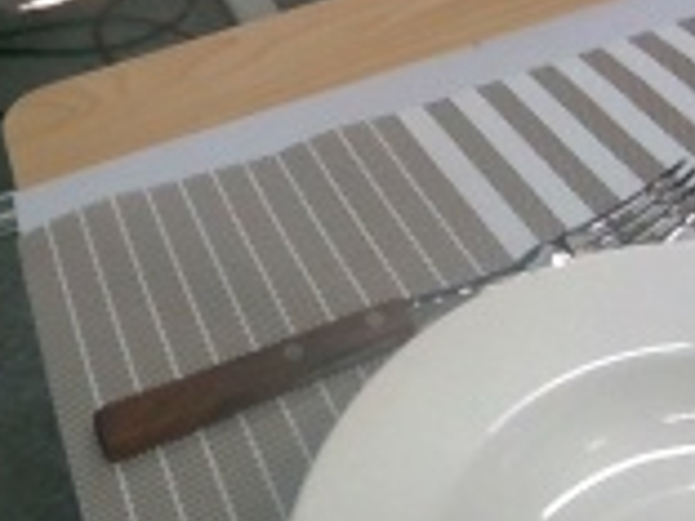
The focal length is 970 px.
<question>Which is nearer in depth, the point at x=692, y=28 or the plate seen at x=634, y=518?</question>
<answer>The plate seen at x=634, y=518</answer>
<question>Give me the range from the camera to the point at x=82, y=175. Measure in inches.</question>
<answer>14.4 inches</answer>
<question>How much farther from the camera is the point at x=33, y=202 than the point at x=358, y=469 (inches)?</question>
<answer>4.8 inches</answer>
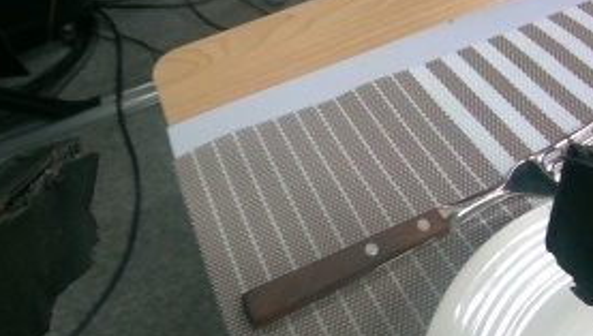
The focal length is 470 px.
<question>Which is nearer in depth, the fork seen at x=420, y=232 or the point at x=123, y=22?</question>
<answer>The fork seen at x=420, y=232</answer>
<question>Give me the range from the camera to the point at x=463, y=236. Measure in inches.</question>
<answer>8.7 inches</answer>
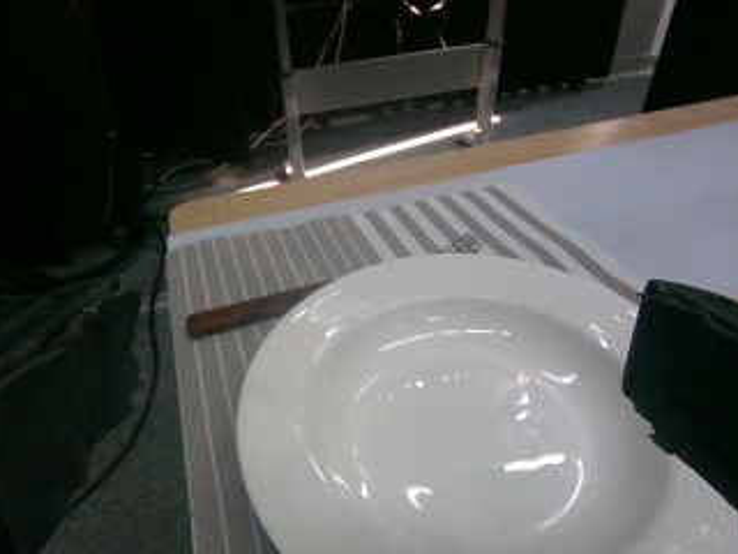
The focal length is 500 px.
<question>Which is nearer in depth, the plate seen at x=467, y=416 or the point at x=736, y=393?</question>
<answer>The point at x=736, y=393</answer>
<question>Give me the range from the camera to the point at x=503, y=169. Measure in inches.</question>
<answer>19.0 inches</answer>
